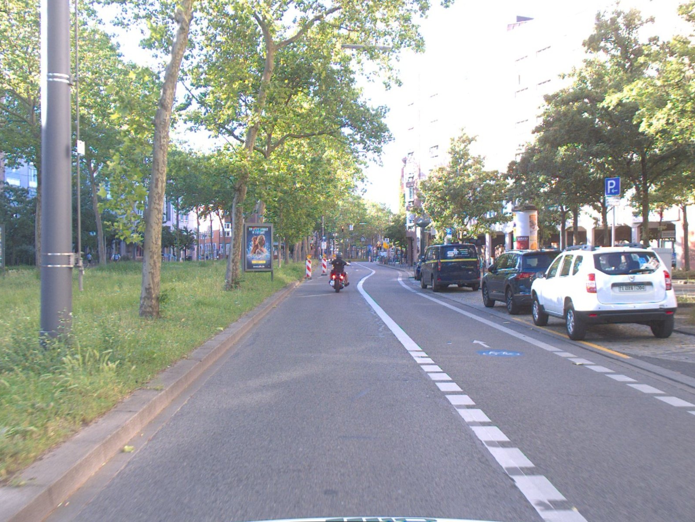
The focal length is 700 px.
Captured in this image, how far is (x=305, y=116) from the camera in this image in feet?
116

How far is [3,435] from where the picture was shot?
15.8ft

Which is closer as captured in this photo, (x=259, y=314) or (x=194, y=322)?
(x=194, y=322)

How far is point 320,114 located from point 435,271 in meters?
8.25

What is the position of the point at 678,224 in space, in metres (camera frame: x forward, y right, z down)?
(47.72, 22.46, -2.34)

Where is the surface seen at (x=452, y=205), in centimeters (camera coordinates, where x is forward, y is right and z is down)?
(4638, 694, -352)

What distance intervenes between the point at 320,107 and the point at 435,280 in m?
9.25

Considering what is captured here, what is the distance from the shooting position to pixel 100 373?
6.60 m

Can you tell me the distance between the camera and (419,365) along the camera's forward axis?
9.62m

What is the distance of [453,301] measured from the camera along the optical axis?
76.6 feet

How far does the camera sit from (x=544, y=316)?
15.4 metres

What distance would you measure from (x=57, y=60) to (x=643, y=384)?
310 inches

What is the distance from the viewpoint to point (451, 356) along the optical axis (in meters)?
10.6

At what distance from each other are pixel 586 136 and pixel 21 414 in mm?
18892

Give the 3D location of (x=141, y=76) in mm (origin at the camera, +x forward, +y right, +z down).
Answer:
(12757, -3754, -3208)

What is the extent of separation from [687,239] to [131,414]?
1523 inches

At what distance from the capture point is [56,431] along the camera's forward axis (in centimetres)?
520

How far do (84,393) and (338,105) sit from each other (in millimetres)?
27702

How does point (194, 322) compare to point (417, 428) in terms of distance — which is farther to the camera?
point (194, 322)

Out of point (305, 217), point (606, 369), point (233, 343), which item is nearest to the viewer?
point (606, 369)

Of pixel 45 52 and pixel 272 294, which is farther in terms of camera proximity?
pixel 272 294

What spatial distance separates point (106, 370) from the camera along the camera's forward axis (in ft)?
22.4

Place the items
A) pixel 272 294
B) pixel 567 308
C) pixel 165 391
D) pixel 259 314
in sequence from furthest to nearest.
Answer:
pixel 272 294 > pixel 259 314 > pixel 567 308 > pixel 165 391
